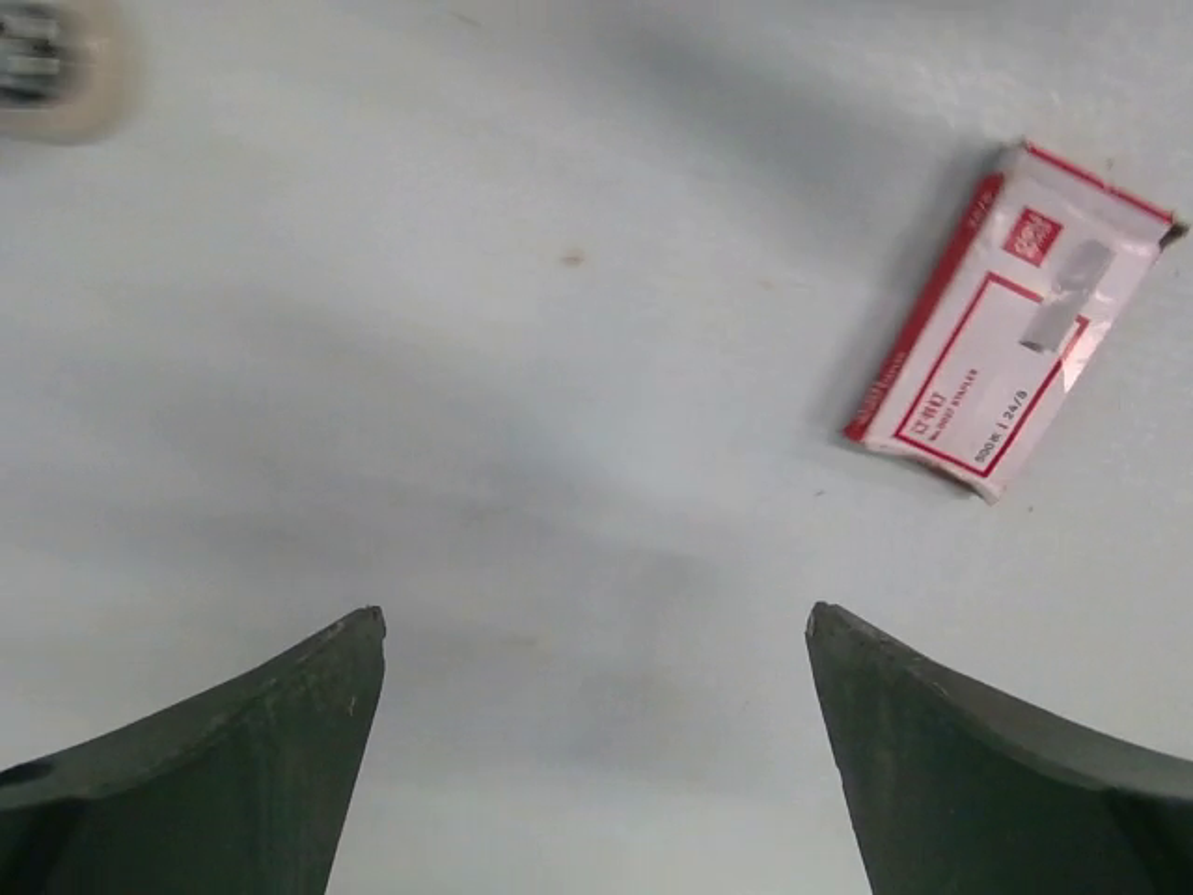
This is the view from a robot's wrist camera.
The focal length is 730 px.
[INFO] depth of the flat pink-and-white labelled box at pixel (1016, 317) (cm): 17.1
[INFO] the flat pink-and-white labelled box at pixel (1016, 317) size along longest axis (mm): 75
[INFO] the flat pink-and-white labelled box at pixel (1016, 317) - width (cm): 4.5
